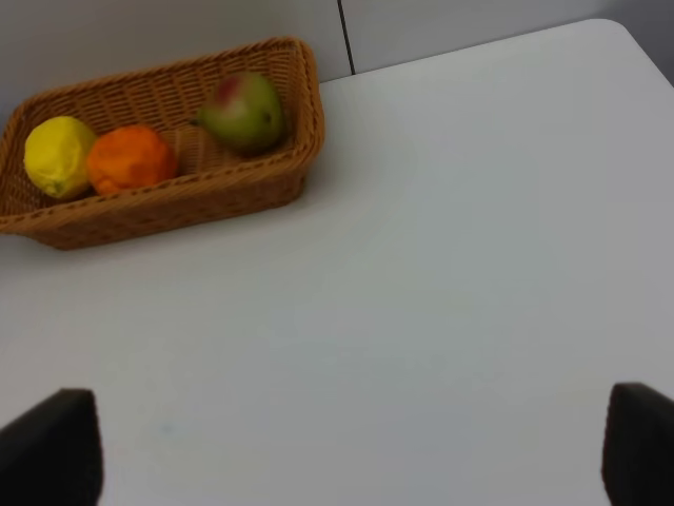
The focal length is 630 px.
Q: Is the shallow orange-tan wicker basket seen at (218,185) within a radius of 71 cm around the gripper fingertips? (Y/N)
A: Y.
